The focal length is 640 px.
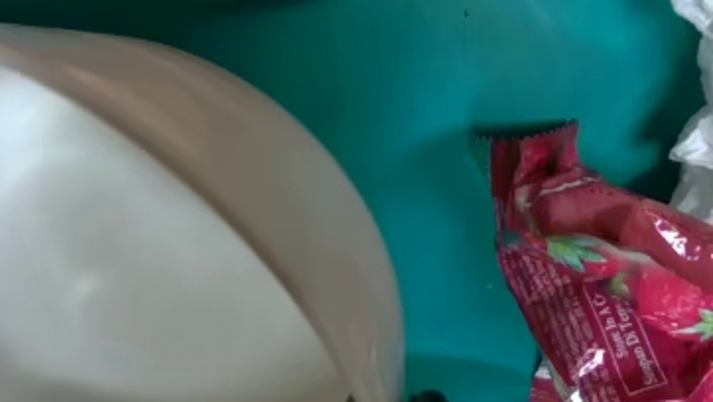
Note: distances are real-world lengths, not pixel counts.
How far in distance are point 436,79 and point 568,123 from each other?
0.033 metres

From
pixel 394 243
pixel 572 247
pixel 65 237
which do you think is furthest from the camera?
pixel 394 243

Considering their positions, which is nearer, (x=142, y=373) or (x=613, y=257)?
(x=613, y=257)

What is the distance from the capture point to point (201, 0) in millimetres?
141

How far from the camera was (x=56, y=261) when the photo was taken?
135 millimetres

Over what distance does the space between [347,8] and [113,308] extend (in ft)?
0.268

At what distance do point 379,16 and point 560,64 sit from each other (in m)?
0.044

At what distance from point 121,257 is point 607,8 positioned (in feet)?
0.394

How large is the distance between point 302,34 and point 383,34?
1.8cm

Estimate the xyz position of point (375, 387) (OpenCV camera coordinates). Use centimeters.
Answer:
(0.2, 2.3, 8.1)

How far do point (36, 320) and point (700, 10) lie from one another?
151 millimetres

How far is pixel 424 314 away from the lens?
0.163 metres

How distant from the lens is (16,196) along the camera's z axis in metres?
0.129

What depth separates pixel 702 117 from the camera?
0.131m

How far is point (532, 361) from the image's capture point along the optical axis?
0.168 meters

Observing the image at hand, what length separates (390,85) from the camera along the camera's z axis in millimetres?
147

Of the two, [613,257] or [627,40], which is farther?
[627,40]

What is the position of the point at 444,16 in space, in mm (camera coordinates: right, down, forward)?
(20, -42, 143)

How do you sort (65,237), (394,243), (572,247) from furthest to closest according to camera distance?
(394,243) → (65,237) → (572,247)

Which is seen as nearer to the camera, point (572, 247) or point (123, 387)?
point (572, 247)

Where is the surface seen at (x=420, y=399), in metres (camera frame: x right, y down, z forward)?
(0.009, 0.027, 0.089)

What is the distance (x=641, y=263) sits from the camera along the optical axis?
4.31 inches

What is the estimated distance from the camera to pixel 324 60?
14.5cm
